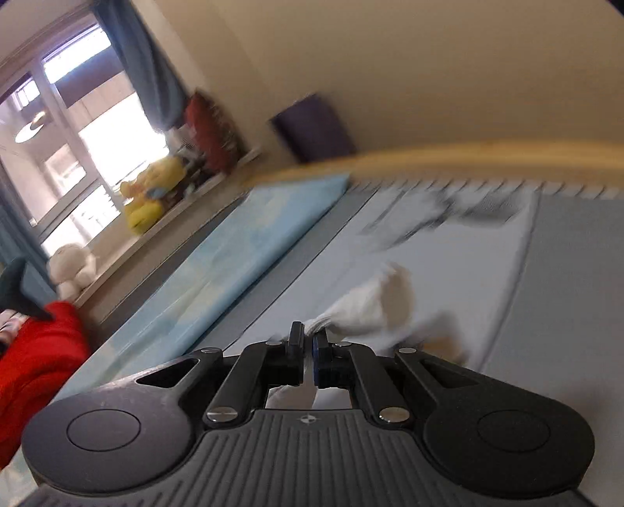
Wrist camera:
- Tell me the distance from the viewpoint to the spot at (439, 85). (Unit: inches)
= 26.3
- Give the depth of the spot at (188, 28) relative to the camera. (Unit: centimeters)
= 90.5
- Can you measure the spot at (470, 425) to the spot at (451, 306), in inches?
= 9.9
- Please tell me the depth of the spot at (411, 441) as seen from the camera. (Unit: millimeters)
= 48
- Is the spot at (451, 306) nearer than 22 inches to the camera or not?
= yes
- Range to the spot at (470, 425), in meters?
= 0.049
